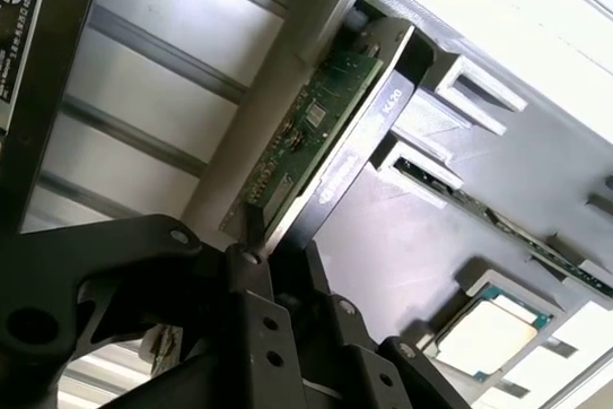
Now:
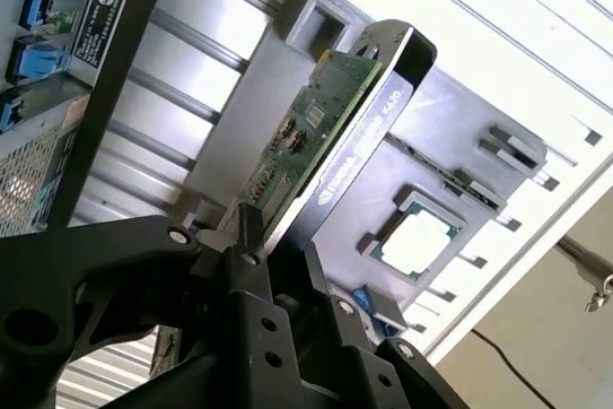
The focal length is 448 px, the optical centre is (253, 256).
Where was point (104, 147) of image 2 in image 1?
[39, 210]
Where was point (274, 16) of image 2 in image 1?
[285, 16]
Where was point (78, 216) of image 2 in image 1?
hidden
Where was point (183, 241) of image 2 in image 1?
on the gripper
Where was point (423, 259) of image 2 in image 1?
[497, 357]
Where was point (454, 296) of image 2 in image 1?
[527, 390]
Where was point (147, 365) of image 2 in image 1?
out of view
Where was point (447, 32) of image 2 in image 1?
[554, 36]
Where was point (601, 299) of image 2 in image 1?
out of view
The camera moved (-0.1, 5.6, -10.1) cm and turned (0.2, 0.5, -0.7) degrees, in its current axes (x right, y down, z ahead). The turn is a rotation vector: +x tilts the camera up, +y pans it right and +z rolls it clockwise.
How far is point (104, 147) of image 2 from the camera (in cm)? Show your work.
Same point in image 1: (39, 210)
Lens distortion: small
Without the rotation = (39, 210) rotated by (-0.2, -0.5, 0.7) degrees = (35, 209)
Disparity in x = 35 - 104 = -69 px
Pixels from centre = 35 - 253 = -218 px
Depth = (focal length · move right - pixels from centre · move ahead) / disparity = (448 · (-0.1) - (-218) · (-10.1)) / (-69) = (-44.8 - 2201.8) / (-69) = -2246.6 / (-69) = 32.6 cm
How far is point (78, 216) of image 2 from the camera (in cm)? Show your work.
Same point in image 1: hidden, so can't triangulate
Depth by eye ≈ 34.9 cm
